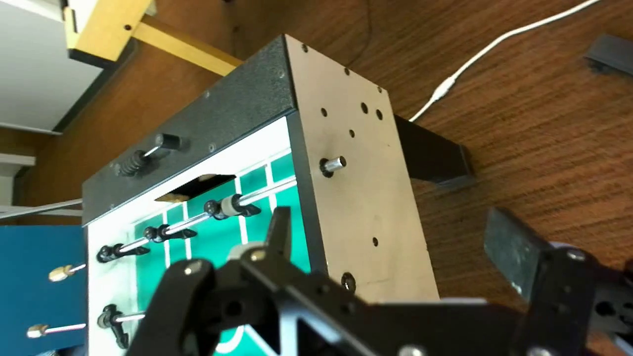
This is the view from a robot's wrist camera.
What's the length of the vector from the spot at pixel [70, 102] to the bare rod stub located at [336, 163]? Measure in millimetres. 3338 mm
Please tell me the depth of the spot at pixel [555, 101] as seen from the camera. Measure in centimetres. 101 cm
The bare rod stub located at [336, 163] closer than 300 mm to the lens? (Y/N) N
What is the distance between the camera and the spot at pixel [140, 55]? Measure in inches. 102 in
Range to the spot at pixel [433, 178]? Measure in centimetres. 103 cm
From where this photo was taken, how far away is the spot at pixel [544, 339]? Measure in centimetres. 7 cm
